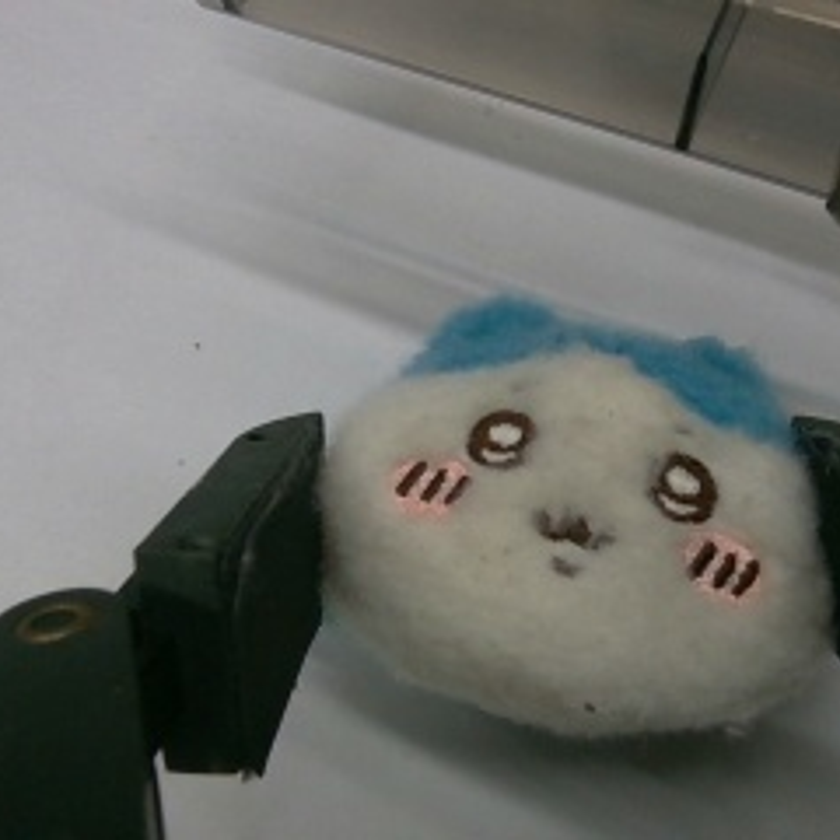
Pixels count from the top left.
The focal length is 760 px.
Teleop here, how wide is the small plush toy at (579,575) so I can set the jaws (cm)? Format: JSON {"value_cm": 5.3}
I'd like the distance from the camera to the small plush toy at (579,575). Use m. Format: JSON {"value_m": 0.072}
